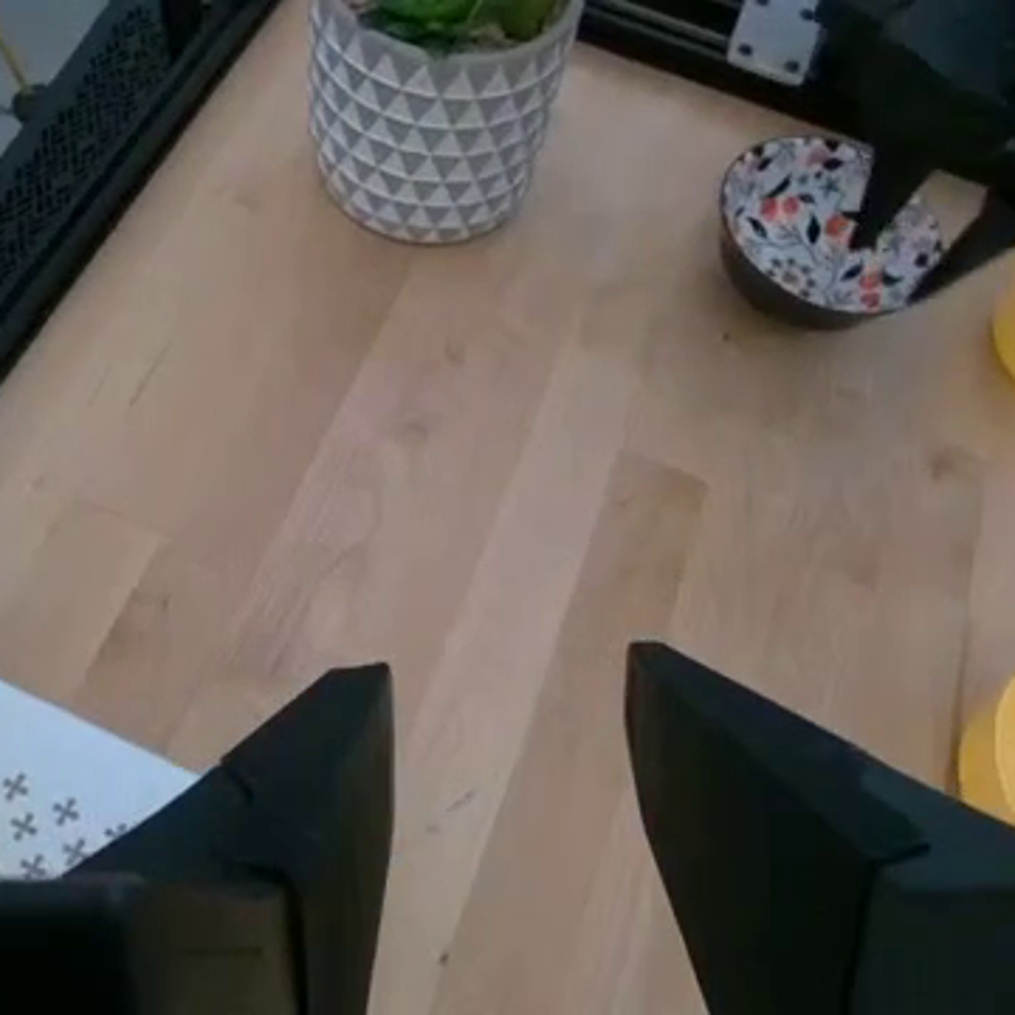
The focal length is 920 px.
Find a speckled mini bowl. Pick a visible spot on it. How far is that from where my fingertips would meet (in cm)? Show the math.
Where the fingertips would meet: at (501, 676), depth ≈ 11.0 cm
Speckled mini bowl: at (824, 286), depth ≈ 50.4 cm
Forward = object depth - fingertip depth = 50.4 - 11.0 = 39.4 cm
Right of the fingertips ≈ 21.6 cm
Down from the fingertips ≈ -14.7 cm
Total distance = sqrt(forward^2 + right^2 + down^2) = sqrt(39.4^2 + 21.6^2 + (-14.7)^2) = 47.3 cm
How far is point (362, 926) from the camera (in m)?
0.08
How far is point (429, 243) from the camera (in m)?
0.51
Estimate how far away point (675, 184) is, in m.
0.56
